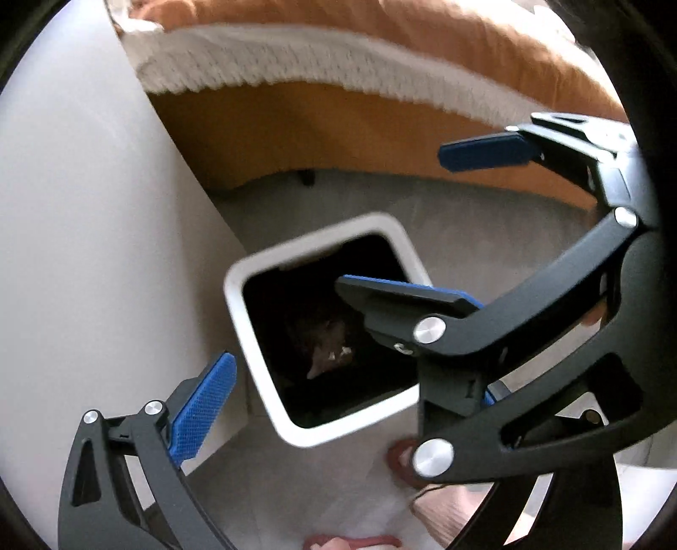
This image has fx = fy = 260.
What depth would a depth sensor at the camera report for pixel (142, 230)? Roughly is fine.

The depth of pixel (142, 230) is 163 mm.

hey which is further back, the white-rimmed square trash bin at (250, 322) or pixel (474, 266)

Comparing pixel (474, 266) and the white-rimmed square trash bin at (250, 322), the more distant object is pixel (474, 266).

Please give distance of pixel (474, 266) from the white-rimmed square trash bin at (250, 322). Roughly is fine.

The estimated distance from the white-rimmed square trash bin at (250, 322) to pixel (474, 266) is 543 mm.

Say the depth of pixel (165, 242). Roughly is fine.

From the viewpoint of this photo, pixel (165, 242) is 201 mm away.

How far does pixel (159, 326) lie from the point of view of this shot? Roughly is fine.

Pixel (159, 326) sits 188 mm from the camera.

